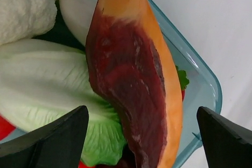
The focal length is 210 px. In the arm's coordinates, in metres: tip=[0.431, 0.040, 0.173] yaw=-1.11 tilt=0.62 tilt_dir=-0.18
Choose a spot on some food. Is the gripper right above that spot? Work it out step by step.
Food: at (135, 76)
Where the gripper would land: (124, 88)
Error right in the picture ≈ 0.012 m
Error up in the picture ≈ 0.008 m
Picture right, in the arm's axes = (cos(yaw), sin(yaw)) = (cos(-1.11), sin(-1.11)) = (0.445, -0.896)
Picture up, in the arm's axes = (-sin(yaw), cos(yaw)) = (0.896, 0.445)
Move = error right × picture right + error up × picture up = 0.012 × (0.445, -0.896) + 0.008 × (0.896, 0.445) = (0.013, -0.007) m
Goal = tip + move = (0.431, 0.040) + (0.013, -0.007) = (0.444, 0.033) m
Length of the move = √(0.013² + (-0.007)²) = 0.015 m
Lined up (within 0.02 m)? 0.015 < 0.02, so yes
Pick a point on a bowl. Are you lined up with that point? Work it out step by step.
Bowl: at (206, 84)
Where the gripper would land: (124, 88)
Error right in the picture ≈ 0.119 m
Error up in the picture ≈ -0.026 m
Picture right, in the arm's axes = (cos(yaw), sin(yaw)) = (cos(-1.11), sin(-1.11)) = (0.445, -0.896)
Picture up, in the arm's axes = (-sin(yaw), cos(yaw)) = (0.896, 0.445)
Move = error right × picture right + error up × picture up = 0.119 × (0.445, -0.896) + (-0.026) × (0.896, 0.445) = (0.030, -0.118) m
Goal = tip + move = (0.431, 0.040) + (0.030, -0.118) = (0.461, -0.078) m
Length of the move = √(0.030² + (-0.118)²) = 0.122 m
Lined up (within 0.02 m)? 0.122 ≥ 0.02, so no
